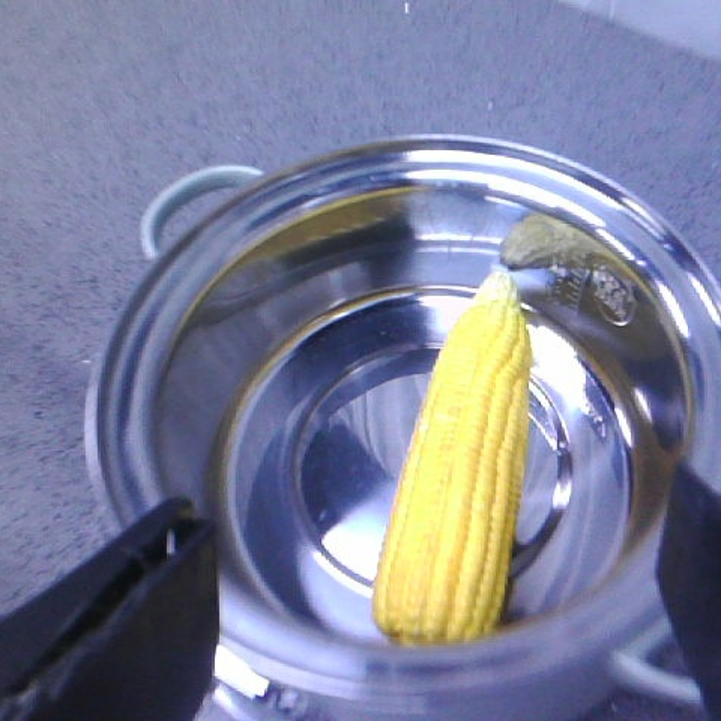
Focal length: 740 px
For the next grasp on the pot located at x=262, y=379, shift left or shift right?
Left.
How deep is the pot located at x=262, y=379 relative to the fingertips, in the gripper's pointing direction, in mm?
About 228mm, forward only.
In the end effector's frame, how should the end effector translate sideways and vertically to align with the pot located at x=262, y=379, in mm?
The gripper should go 80mm to the left and 70mm down.
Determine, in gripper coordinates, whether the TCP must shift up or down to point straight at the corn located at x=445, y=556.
It's down.
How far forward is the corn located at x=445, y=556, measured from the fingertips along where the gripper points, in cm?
About 10.2cm along the axis.
